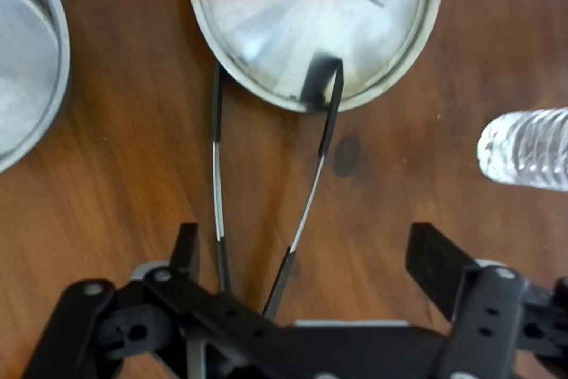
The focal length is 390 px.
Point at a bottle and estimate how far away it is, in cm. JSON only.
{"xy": [526, 149], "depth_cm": 30.5}
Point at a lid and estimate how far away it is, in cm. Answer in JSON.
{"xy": [309, 34], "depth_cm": 27.8}
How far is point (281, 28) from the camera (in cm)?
27.4
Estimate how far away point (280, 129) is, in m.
0.315
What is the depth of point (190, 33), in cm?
29.0
